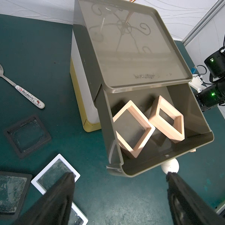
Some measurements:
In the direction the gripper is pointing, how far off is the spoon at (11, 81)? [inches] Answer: Approximately 9.7 inches
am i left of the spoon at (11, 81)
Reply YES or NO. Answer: NO
